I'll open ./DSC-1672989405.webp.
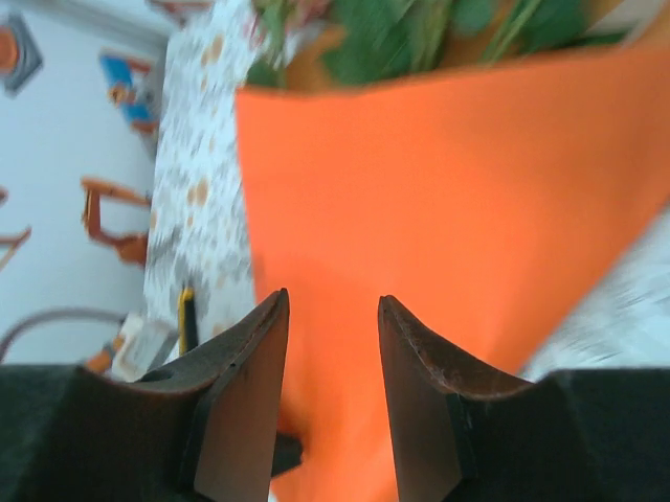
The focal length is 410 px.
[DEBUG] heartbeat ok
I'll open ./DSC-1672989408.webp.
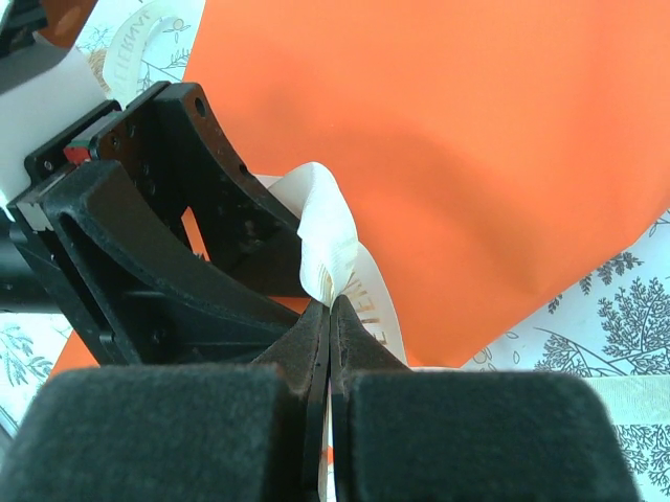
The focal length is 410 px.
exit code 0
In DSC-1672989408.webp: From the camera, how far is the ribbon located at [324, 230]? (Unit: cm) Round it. roughly 14 centimetres
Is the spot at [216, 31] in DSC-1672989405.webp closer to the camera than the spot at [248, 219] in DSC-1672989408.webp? no
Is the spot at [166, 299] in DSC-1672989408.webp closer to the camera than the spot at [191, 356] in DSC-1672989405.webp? no
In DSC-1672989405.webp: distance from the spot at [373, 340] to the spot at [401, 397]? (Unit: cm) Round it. roughly 21 centimetres
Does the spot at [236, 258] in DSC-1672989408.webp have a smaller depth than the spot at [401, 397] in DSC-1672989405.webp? no
